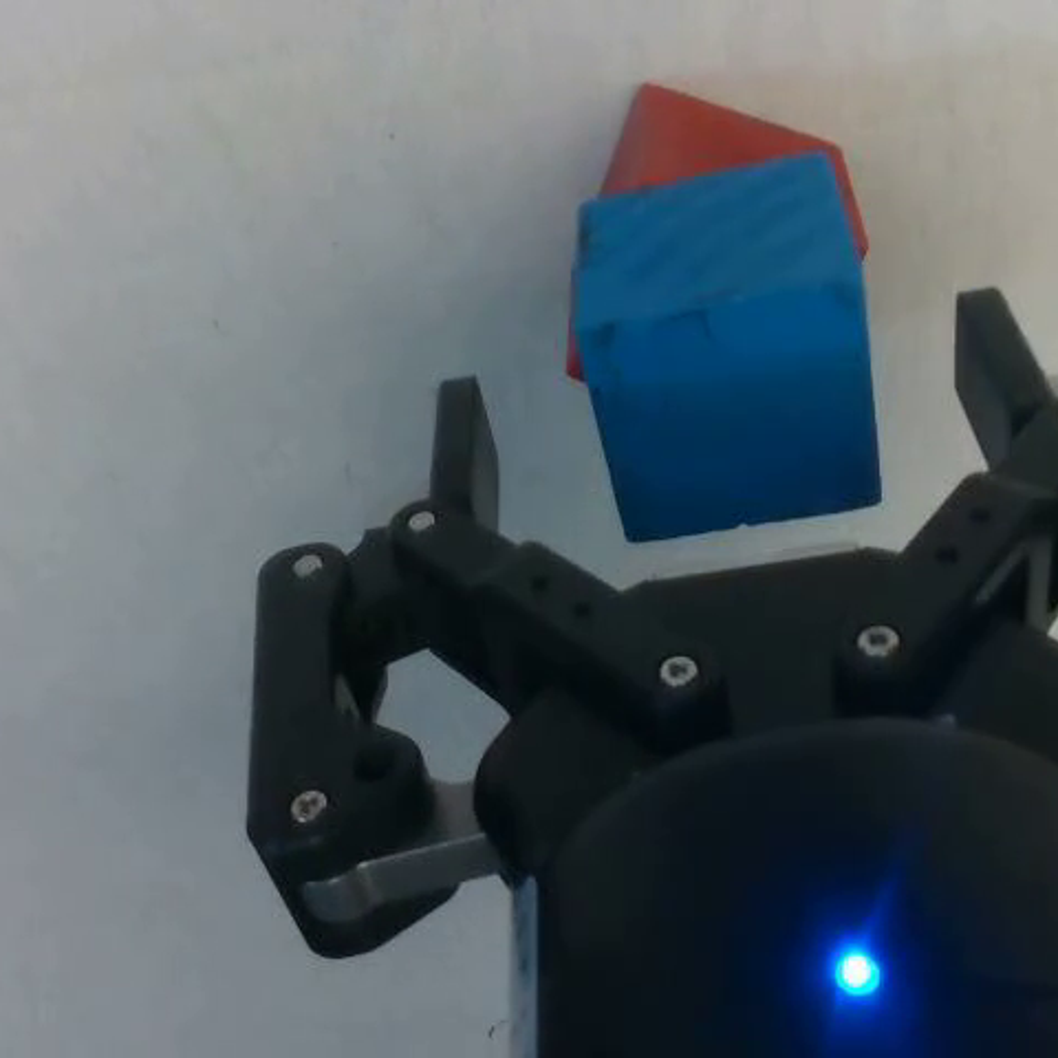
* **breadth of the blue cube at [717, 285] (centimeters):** 4.7
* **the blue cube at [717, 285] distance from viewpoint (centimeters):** 22.3
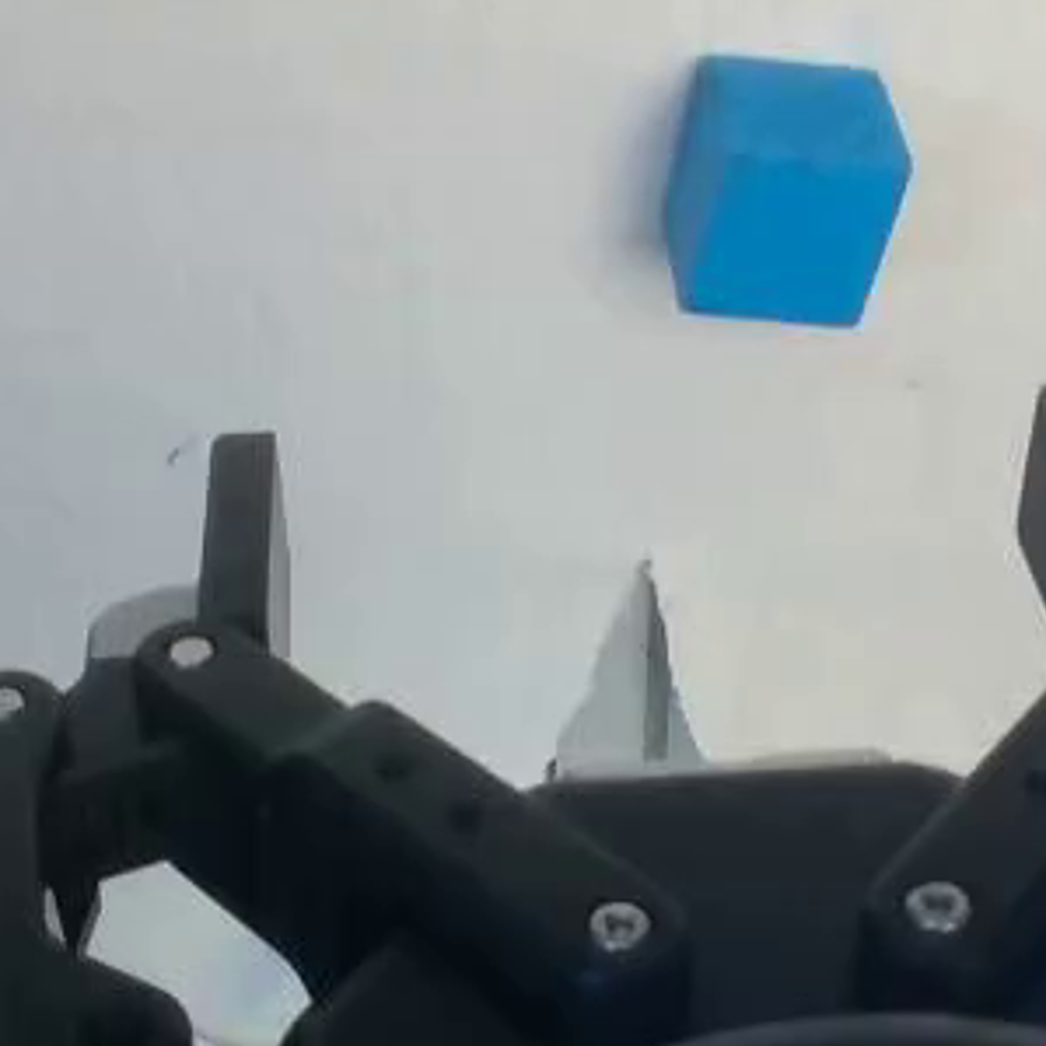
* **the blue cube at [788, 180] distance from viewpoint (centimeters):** 53.6
